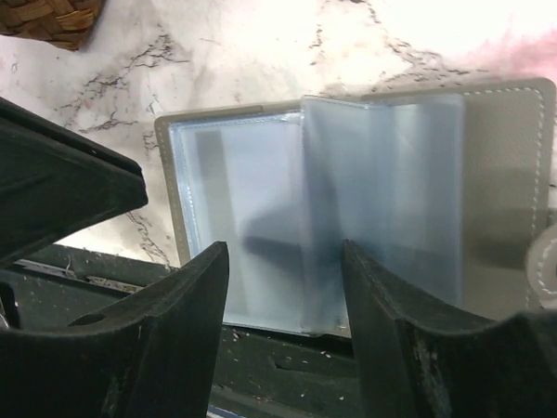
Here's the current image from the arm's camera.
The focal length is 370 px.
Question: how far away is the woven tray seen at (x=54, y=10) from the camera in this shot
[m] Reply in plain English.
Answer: Close to 0.160 m.

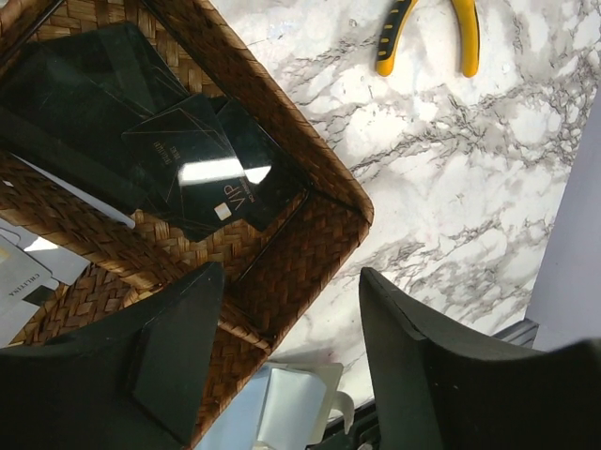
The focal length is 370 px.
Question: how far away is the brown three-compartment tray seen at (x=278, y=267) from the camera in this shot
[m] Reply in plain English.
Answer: Close to 0.266 m.

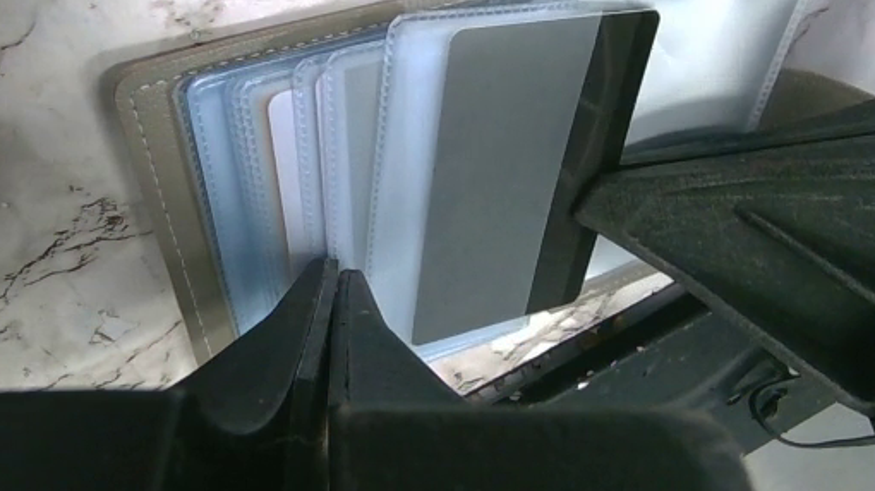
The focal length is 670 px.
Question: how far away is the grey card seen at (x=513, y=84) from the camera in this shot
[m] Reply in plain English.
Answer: Close to 0.143 m.

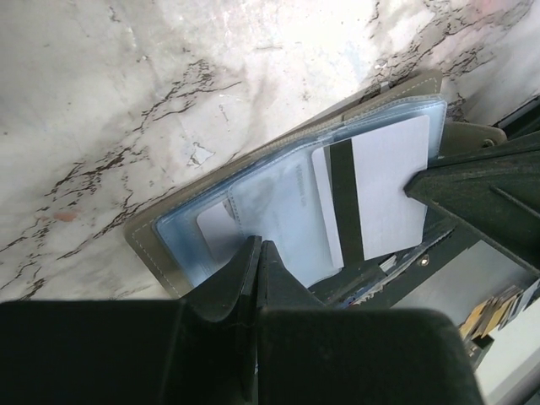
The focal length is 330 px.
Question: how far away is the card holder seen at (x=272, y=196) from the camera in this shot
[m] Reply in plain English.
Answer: Close to 0.144 m.

